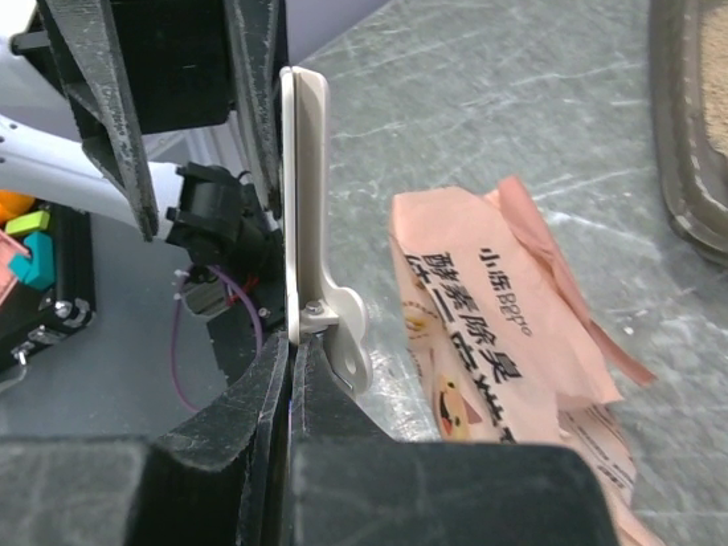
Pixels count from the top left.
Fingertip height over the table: 35.6 centimeters
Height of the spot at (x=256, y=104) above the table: 37.8 centimeters
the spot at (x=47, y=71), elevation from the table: 34.2 centimeters
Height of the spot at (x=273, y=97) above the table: 37.5 centimeters
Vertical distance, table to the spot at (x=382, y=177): 0.0 centimeters
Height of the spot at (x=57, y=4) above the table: 41.9 centimeters
